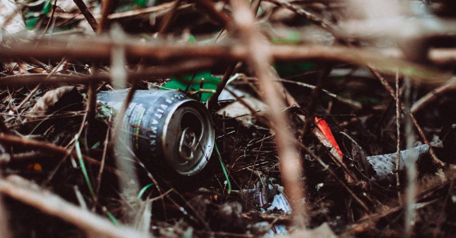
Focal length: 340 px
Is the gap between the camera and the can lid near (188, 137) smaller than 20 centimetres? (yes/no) no
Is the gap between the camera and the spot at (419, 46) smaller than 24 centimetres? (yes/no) yes
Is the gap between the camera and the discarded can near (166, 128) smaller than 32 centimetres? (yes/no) yes
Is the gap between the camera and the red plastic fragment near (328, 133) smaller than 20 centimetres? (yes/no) no
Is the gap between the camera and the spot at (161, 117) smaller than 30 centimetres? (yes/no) yes
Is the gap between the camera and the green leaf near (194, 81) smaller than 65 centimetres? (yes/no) yes
